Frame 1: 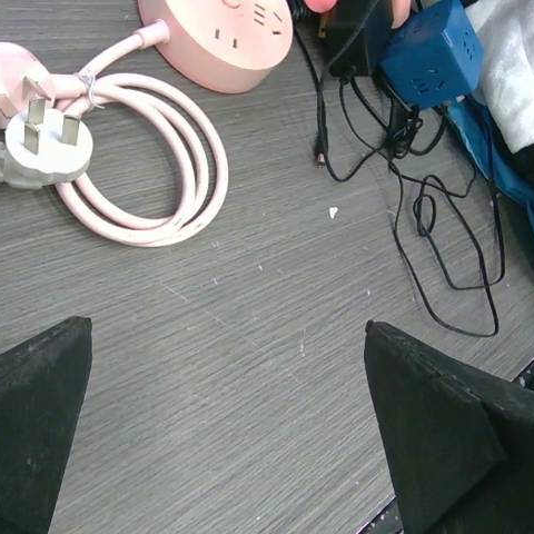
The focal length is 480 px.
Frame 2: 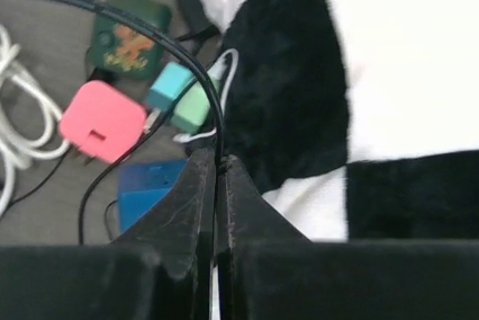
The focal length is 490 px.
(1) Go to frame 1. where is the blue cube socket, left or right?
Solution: right
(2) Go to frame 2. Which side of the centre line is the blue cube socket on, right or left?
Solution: left
